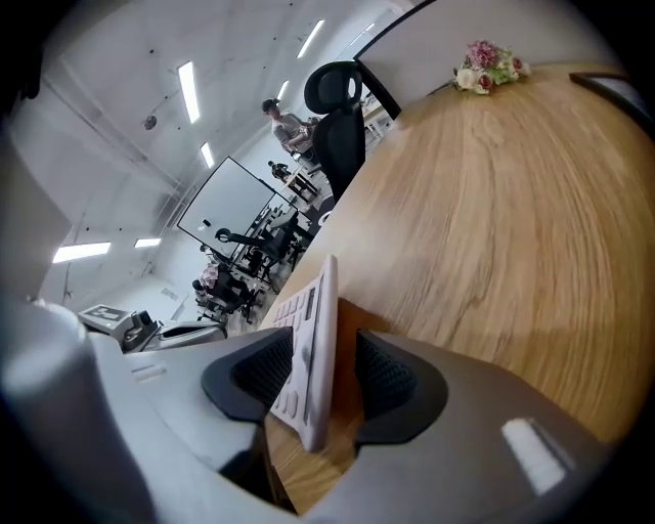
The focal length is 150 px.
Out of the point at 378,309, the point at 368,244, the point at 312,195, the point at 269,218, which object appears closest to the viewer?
the point at 378,309

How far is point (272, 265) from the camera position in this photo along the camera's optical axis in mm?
2994

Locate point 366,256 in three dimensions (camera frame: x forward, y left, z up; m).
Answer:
(0.155, -0.040, 0.002)

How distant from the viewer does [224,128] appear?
3.181 meters

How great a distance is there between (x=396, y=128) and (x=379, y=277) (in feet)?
1.328

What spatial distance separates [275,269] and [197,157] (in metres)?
4.243

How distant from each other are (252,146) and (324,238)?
18.997 feet

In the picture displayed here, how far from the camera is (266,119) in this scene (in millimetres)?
4026

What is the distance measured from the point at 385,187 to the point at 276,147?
5850mm

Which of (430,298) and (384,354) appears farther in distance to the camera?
(430,298)

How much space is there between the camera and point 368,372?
0.252 feet

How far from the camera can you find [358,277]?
14.8cm

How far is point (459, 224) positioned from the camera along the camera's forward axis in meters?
0.095

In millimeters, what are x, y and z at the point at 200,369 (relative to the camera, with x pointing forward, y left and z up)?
(40, 47, -41)

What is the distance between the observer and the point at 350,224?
0.700 ft

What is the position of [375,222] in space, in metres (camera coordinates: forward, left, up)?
(0.174, -0.056, 0.042)

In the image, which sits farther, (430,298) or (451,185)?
(451,185)

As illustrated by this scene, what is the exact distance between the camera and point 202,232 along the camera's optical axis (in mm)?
1772

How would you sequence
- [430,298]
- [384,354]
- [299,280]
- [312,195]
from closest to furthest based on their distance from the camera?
[384,354], [430,298], [299,280], [312,195]

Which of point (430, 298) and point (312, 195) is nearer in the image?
point (430, 298)

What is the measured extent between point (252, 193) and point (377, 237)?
2385 millimetres

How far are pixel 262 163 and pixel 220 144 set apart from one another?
1445mm

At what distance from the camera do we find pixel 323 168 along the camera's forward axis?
51.0cm
